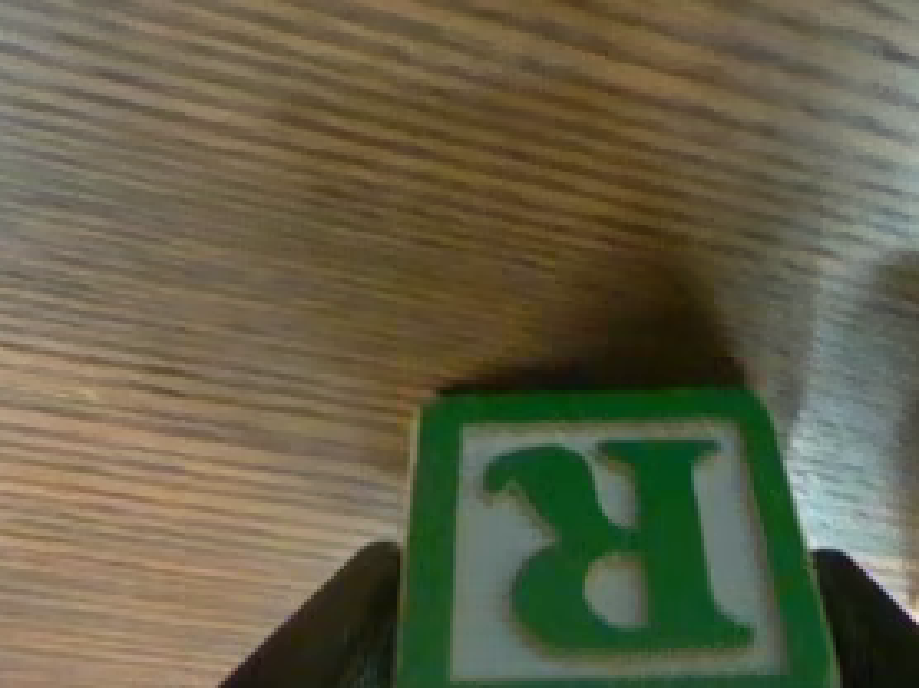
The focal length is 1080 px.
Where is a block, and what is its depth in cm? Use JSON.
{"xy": [613, 630], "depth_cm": 7.3}
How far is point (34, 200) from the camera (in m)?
0.078
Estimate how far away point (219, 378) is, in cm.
9.0
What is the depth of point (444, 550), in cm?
7.7
